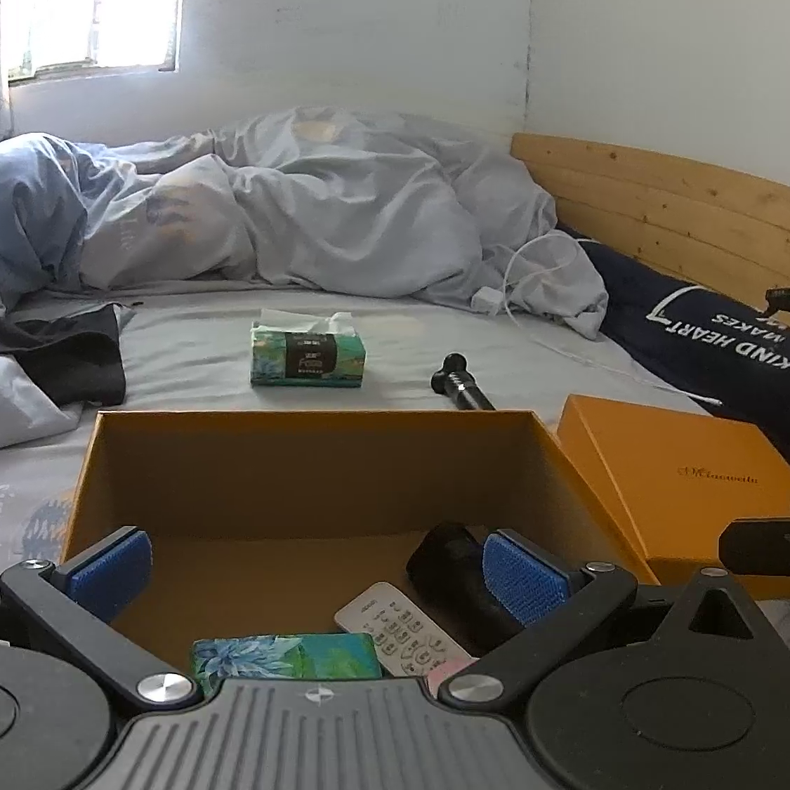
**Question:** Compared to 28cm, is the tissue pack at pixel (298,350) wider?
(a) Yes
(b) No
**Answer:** b

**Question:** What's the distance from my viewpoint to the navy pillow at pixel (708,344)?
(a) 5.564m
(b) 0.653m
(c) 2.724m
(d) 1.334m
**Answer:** b

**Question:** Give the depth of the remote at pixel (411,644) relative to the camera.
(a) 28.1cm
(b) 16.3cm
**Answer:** a

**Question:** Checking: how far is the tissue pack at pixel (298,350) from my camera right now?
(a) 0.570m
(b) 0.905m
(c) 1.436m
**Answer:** a

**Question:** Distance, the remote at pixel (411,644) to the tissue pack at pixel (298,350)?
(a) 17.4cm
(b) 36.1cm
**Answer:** b

